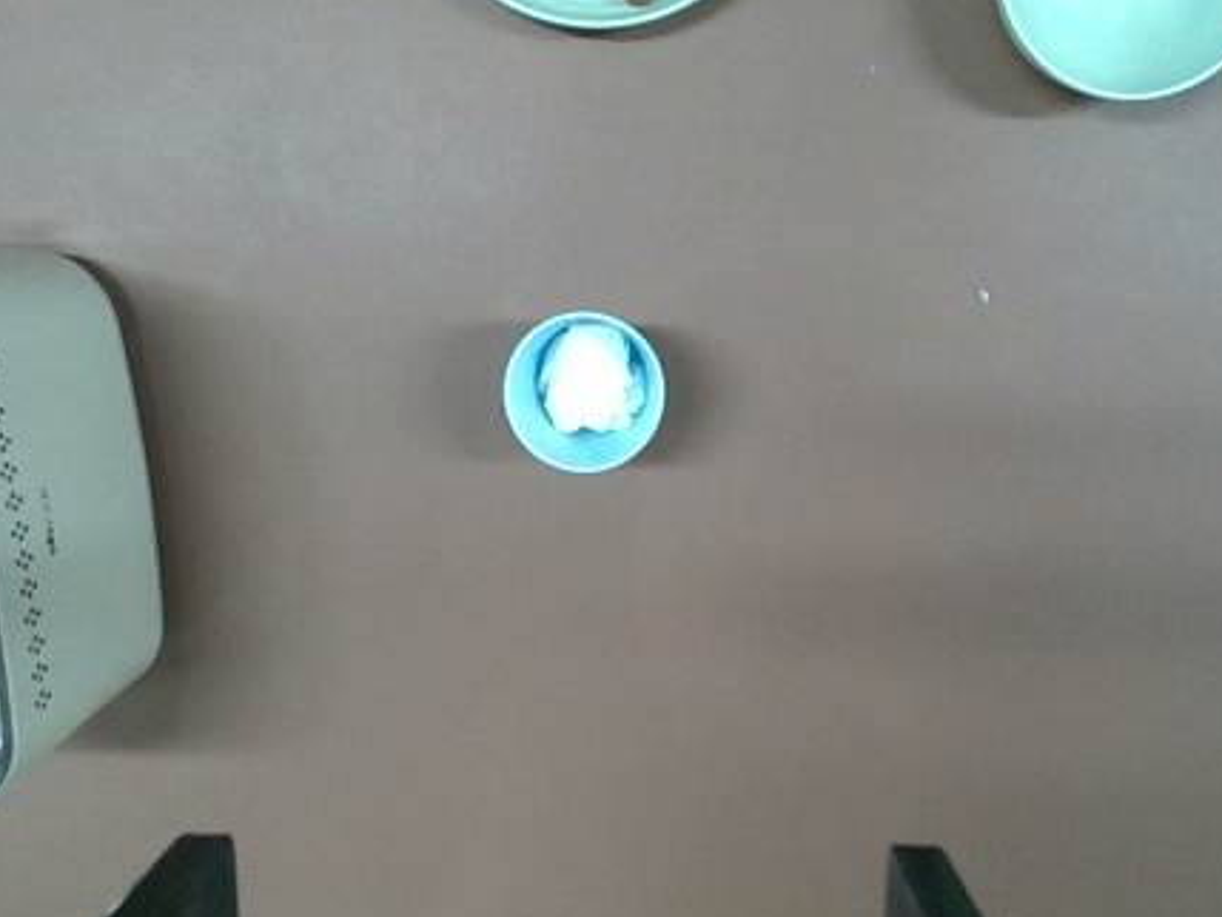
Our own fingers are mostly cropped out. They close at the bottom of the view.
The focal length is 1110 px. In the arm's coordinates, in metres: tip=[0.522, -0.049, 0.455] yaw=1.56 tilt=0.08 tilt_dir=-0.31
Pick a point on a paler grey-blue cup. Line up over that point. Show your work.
Paler grey-blue cup: pixel (588, 391)
Spot straight below the gripper: (634, 462)
Error right in the picture ~ -0.021 m
Error up in the picture ~ 0.044 m
Picture right, in the arm's axes = (cos(yaw), sin(yaw)) = (cos(1.56), sin(1.56)) = (0.011, 1.000)
Picture up, in the arm's axes = (-sin(yaw), cos(yaw)) = (-1.000, 0.011)
Move = error right * picture right + error up * picture up = -0.021 * (0.011, 1.000) + 0.044 * (-1.000, 0.011) = (-0.044, -0.021) m
Target = tip + move = (0.522, -0.049) + (-0.044, -0.021) = (0.478, -0.070) m
Distance to move = sqrt((-0.044)**2 + (-0.021)**2) = 0.049 m
Lined up before moving (within 0.02 m)? 0.049 >= 0.02, so no
